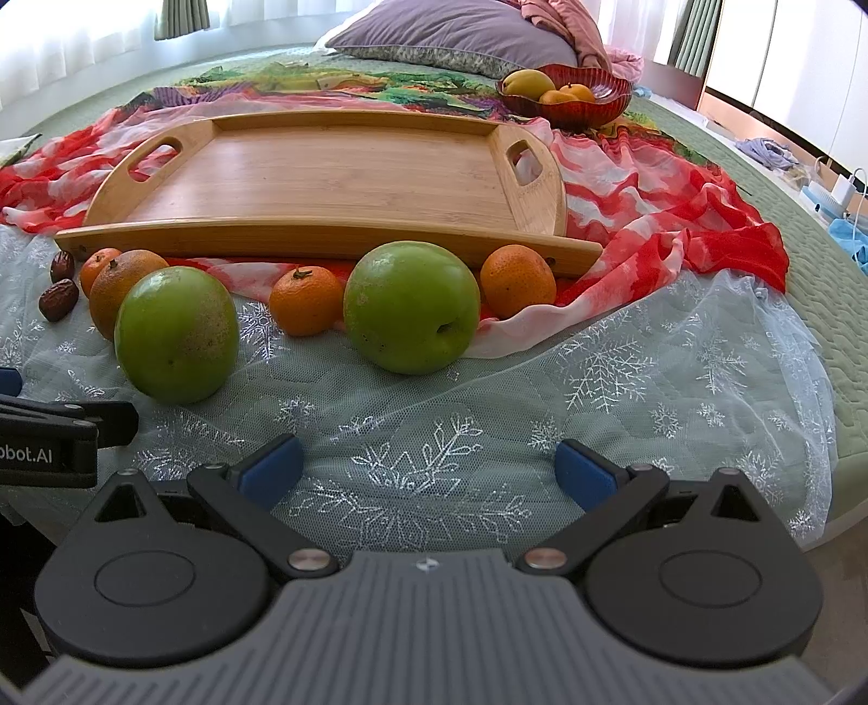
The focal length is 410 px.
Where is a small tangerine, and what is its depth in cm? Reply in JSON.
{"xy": [306, 300], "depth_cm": 17.2}
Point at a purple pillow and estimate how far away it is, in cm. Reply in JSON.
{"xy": [461, 32], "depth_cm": 75.7}
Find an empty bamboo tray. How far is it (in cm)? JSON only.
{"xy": [326, 173], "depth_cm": 28.9}
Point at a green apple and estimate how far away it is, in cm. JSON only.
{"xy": [176, 334], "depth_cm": 12.7}
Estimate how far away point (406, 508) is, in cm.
13.1
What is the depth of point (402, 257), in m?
0.154
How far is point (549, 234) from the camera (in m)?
0.226
